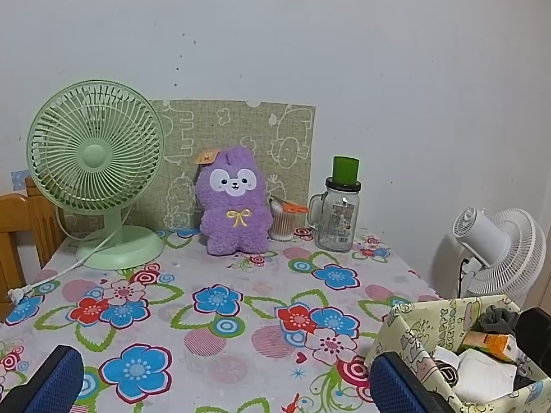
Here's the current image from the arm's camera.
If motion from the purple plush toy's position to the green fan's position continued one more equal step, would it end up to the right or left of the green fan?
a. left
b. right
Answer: a. left
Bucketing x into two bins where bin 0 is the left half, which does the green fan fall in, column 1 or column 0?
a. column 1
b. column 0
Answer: b. column 0
